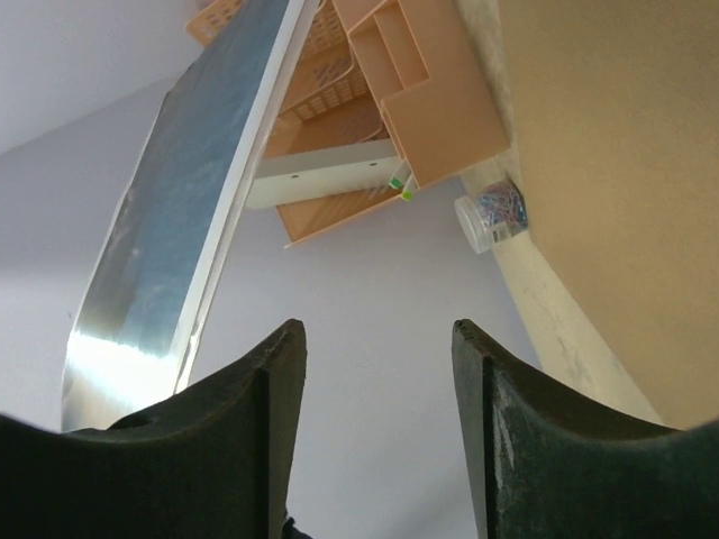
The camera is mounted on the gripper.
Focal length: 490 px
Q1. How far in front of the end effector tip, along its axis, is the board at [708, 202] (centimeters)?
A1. 6.1 centimeters

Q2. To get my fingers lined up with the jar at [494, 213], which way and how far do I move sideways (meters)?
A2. 0.106 meters right

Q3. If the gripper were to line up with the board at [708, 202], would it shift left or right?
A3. right

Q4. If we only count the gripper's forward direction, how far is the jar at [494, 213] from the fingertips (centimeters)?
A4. 25.4 centimeters

